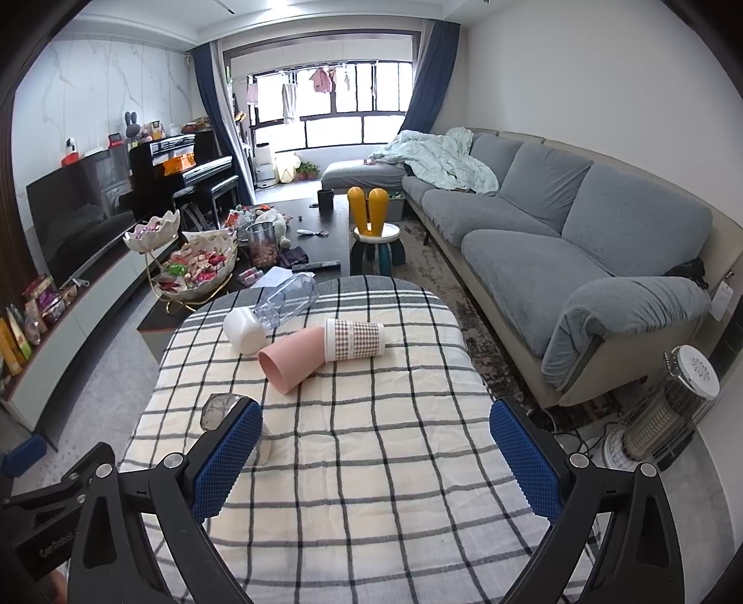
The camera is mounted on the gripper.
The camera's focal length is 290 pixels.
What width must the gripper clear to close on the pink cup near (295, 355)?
The pink cup near (295, 355): about 6.6 centimetres.
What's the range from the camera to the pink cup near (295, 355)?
About 38.9 centimetres from the camera.
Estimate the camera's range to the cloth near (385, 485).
I'd say 29.7 centimetres.
